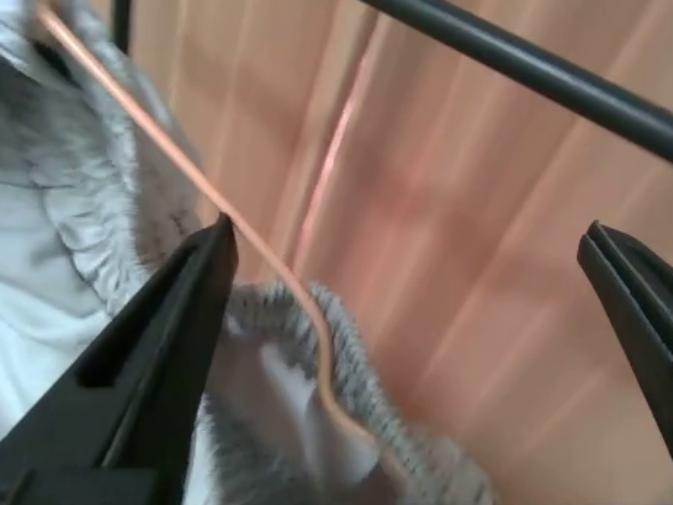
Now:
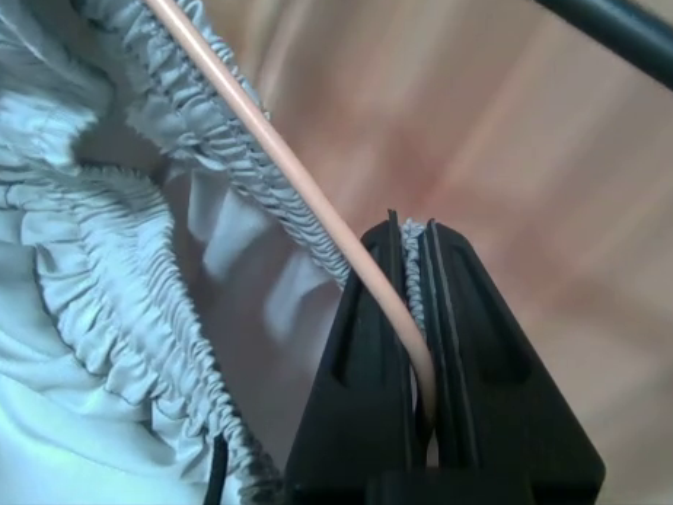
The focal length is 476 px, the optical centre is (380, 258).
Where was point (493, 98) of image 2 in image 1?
[545, 175]
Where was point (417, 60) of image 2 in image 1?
[469, 144]
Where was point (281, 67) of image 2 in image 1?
[342, 155]
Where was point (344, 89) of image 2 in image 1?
[401, 172]
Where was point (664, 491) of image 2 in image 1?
out of view
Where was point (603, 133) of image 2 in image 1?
[659, 204]
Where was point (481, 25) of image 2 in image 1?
[529, 111]
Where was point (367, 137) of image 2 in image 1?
[425, 215]
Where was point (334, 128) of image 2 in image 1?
[392, 208]
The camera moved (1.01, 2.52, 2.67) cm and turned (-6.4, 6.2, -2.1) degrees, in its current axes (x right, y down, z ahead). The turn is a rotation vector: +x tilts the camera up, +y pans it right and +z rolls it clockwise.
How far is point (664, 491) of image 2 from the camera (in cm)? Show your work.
Match in image 1: out of view, so can't triangulate
Depth by eye ~ 63.5 cm
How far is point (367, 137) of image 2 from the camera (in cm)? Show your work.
Match in image 1: (425, 215)
Lens distortion: small
Corrected for the turn = (425, 215) rotated by (6.4, -6.2, 2.1) degrees = (376, 162)
Disparity in y = 162 - 137 = 25 px
Pixels from centre = 162 - 258 = -96 px
Depth = (focal length * move down - pixels from centre * move ahead) / disparity = (476 * 2.52 - (-96) * 2.67) / 25 = (1199.52 - (-256.32)) / 25 = 1455.84 / 25 = 58.2 cm
